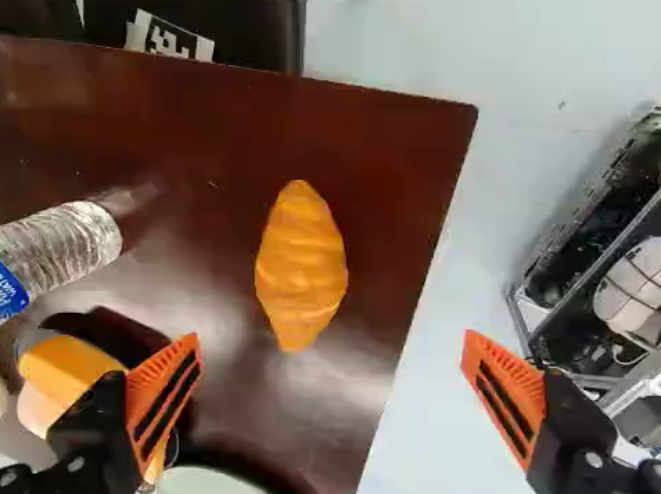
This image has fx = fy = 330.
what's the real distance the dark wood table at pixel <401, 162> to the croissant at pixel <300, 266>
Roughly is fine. Approximately 97 millimetres.
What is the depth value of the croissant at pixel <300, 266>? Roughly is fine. Approximately 228 millimetres.
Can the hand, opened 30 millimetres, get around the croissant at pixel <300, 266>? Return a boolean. False
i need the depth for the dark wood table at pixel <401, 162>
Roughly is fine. Approximately 220 millimetres.
